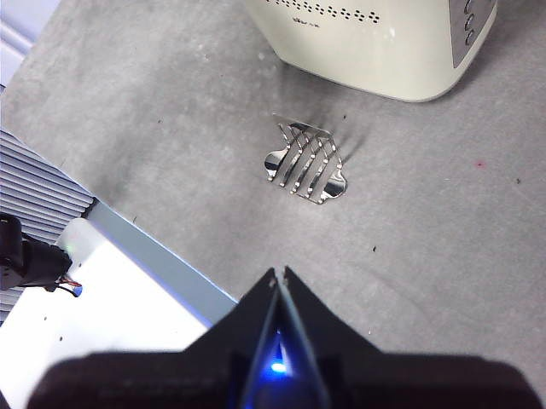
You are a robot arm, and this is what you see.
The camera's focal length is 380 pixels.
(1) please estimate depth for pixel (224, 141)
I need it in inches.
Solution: 21.2 inches.
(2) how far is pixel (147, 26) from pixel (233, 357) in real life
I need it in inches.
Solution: It comes to 29.8 inches.
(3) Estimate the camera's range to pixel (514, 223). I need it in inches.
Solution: That's 14.1 inches.
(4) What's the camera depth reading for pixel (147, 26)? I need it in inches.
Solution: 27.3 inches from the camera.
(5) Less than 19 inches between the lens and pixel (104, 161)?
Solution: No
